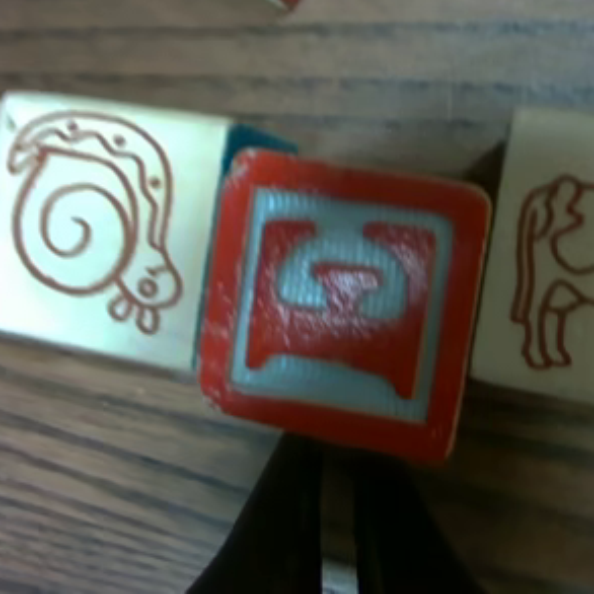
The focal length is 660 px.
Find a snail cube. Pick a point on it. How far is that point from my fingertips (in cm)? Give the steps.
Where the fingertips would meet: at (355, 467), depth ≈ 9.5 cm
Snail cube: at (104, 167), depth ≈ 7.7 cm
Forward = object depth - fingertip depth = 7.7 - 9.5 = -1.8 cm
Right of the fingertips ≈ -2.9 cm
Down from the fingertips ≈ -4.2 cm
Straight-line distance = √(forward² + right² + down²) = √((-1.8)² + (-2.9)² + (-4.2)²) = 5.4 cm
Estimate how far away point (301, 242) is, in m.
0.072
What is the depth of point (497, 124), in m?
0.098
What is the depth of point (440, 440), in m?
0.069
